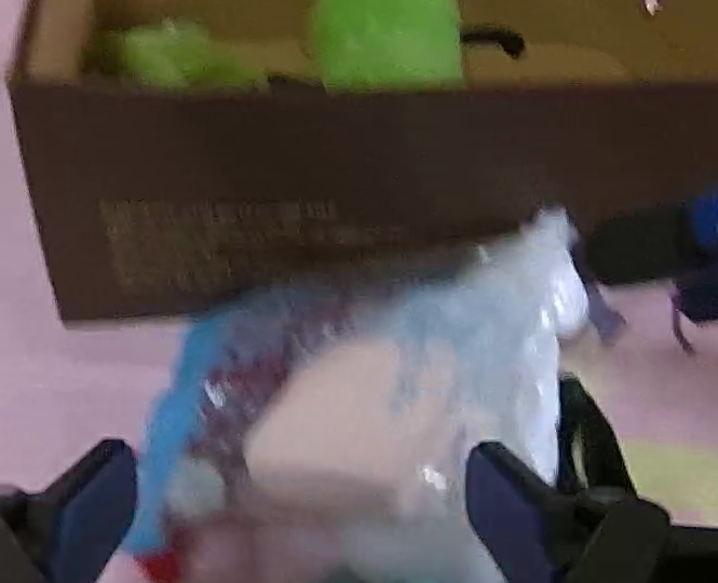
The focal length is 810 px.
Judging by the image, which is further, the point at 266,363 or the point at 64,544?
the point at 266,363

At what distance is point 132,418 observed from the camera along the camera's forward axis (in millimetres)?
257

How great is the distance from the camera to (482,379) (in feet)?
0.68

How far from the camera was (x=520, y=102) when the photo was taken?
22.6 centimetres

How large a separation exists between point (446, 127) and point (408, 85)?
2.0 cm

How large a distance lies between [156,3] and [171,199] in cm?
19.9

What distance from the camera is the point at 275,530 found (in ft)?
0.77

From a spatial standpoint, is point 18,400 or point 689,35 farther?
point 689,35

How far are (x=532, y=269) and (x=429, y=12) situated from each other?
0.15 metres

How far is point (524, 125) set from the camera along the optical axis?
0.769ft

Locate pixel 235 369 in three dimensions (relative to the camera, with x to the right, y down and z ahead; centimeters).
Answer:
(-3.6, 2.3, 23.2)

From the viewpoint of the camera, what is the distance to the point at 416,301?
231mm

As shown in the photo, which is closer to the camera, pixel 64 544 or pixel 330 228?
pixel 64 544

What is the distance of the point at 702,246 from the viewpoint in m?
0.16

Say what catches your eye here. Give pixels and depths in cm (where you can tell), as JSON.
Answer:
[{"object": "bagged toy", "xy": [375, 407]}, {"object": "box", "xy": [396, 213], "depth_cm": 25.6}]

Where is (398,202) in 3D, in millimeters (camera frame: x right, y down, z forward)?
(13, -28, 251)

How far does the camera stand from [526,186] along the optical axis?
0.841 ft

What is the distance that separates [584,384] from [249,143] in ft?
0.48
